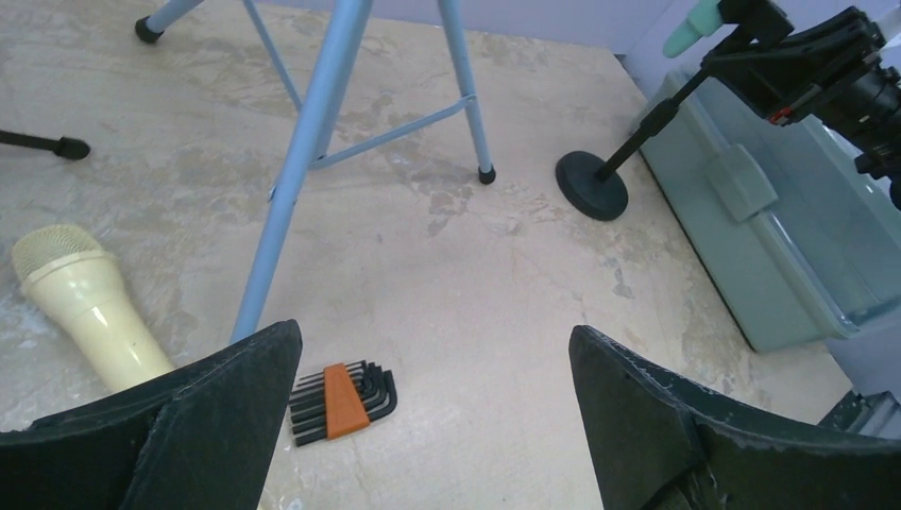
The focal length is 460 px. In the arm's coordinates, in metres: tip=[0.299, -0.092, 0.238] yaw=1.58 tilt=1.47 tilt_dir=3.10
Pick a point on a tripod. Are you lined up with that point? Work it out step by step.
Tripod: at (67, 148)
Spot straight below the gripper: (312, 464)
Error right in the picture ≈ -0.217 m
Error up in the picture ≈ 0.194 m
Picture right, in the arm's axes = (cos(yaw), sin(yaw)) = (cos(1.58), sin(1.58)) = (-0.009, 1.000)
Picture up, in the arm's axes = (-sin(yaw), cos(yaw)) = (-1.000, -0.009)
Move = error right × picture right + error up × picture up = -0.217 × (-0.009, 1.000) + 0.194 × (-1.000, -0.009) = (-0.192, -0.219) m
Goal = tip + move = (0.299, -0.092) + (-0.192, -0.219) = (0.107, -0.311) m
Distance to move = √((-0.192)² + (-0.219)²) = 0.291 m
Lined up (within 0.02 m)? 0.291 ≥ 0.02, so no
